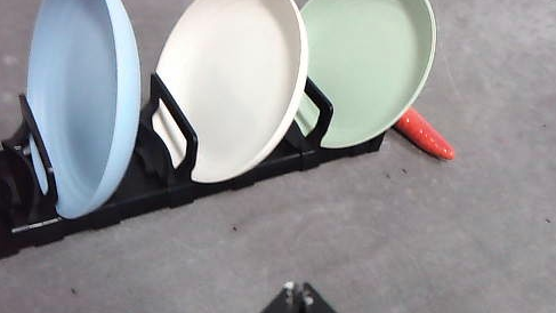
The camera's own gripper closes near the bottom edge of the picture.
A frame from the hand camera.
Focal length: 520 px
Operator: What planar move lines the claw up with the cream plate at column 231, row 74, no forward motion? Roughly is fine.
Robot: Centering the claw on the cream plate at column 231, row 74 means moving it 68 millimetres left and 3 millimetres up.
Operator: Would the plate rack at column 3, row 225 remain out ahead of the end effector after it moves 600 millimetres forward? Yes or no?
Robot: no
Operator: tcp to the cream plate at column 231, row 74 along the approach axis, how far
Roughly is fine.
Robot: To be level with the cream plate at column 231, row 74, the gripper must still advance 421 millimetres.
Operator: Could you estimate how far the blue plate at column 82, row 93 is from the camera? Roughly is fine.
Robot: The estimated depth of the blue plate at column 82, row 93 from the camera is 459 millimetres.
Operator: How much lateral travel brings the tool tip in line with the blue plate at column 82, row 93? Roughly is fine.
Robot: Measured left/right from the fingertips, the blue plate at column 82, row 93 sits 190 millimetres left.
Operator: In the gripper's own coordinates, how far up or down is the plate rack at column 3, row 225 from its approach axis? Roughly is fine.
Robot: The up/down offset of the plate rack at column 3, row 225 from the tool axis, in the gripper frame, is 94 millimetres down.
